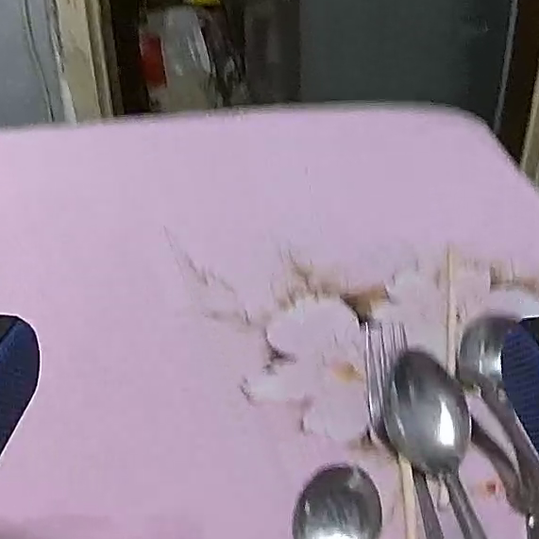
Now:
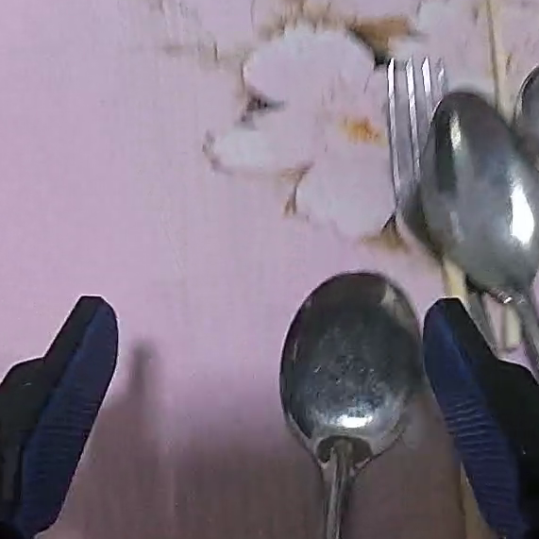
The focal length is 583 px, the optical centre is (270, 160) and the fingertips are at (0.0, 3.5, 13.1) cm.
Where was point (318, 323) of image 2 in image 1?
[316, 491]
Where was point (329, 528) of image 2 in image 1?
out of view
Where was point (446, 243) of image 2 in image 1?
[398, 445]
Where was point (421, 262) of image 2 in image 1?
[384, 459]
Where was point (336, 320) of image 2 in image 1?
[328, 489]
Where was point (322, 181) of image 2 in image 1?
[321, 408]
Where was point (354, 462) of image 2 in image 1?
out of view
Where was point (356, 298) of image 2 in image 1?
[340, 476]
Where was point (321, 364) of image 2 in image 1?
[318, 514]
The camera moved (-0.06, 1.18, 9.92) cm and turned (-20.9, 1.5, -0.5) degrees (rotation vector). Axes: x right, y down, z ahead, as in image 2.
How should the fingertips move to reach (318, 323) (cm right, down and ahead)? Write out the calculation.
Match in image 1: (316, 491)
Lens distortion: too large to triangulate
Depth by eye ≈ 13.0 cm
Right of the camera = (x − centre x) × depth ÷ focal length = (318 − 270) × 13.0 ÷ 583 = 1.1 cm
Down from the camera = (y − centre y) × depth ÷ focal length = (323 − 160) × 13.0 ÷ 583 = 3.6 cm
From the fingertips = (right, down, depth) − fingertips = (1.1, 3.6, 13.0) − (0.0, 3.5, 13.1) = (1.1, 0.1, -0.1) cm
Between the fingers? yes
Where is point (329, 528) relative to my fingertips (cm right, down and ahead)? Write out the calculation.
Match in image 1: out of view, so can't triangulate
Depth by eye ≈ 11.6 cm
Right of the camera ≈ 1.4 cm
Down from the camera ≈ 8.6 cm
From the fingertips = (right, down, depth) − fingertips = (1.4, 8.6, 11.6) − (0.0, 3.5, 13.1) = (1.4, 5.1, -1.5) cm
Between the fingers? no
